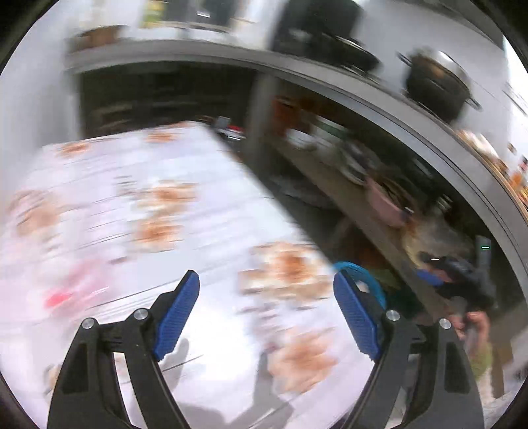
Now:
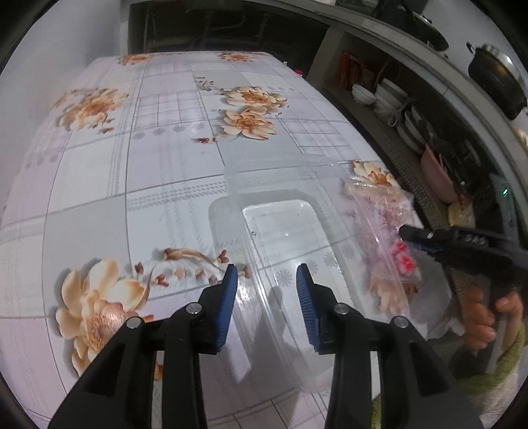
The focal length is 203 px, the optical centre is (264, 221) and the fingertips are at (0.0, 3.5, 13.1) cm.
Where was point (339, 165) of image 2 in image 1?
[235, 260]
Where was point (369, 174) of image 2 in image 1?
[273, 257]
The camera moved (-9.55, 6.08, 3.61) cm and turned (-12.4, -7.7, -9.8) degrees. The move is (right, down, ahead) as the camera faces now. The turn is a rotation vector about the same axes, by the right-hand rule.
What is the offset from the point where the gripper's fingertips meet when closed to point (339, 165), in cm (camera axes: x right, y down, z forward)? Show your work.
Match in image 1: (235, 260)
Lens distortion: small
With the camera's turn undone = (235, 260) rotated by (12.4, 7.7, 9.8) degrees = (260, 213)
Parallax in x = 260 - 339 = -79 px
Pixels from centre = 260 - 264 = -4 px
Depth = (focal length * move right - pixels from centre * move ahead) / parallax = (203 * (-9.55) - (-4) * 3.61) / (-79) = (-1938.65 - (-14.44)) / (-79) = -1924.21 / (-79) = 24.4 cm
Right of the camera ~ 9.6 cm
Down from the camera ~ -7.2 cm
Offset = (right, down, depth) - fingertips = (9.6, -7.2, 24.4) - (0.0, 3.5, 13.1) = (9.6, -10.7, 11.3) cm
Would closing now pinch that exact spot? no
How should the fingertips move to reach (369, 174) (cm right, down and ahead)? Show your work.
Match in image 1: (273, 257)
Lens distortion: too large to triangulate
Depth by eye ~ 25.3 cm
Right of the camera ~ 14.6 cm
Down from the camera ~ -6.6 cm
Offset = (right, down, depth) - fingertips = (14.6, -6.6, 25.3) - (0.0, 3.5, 13.1) = (14.6, -10.1, 12.2) cm
Would closing now pinch that exact spot? no
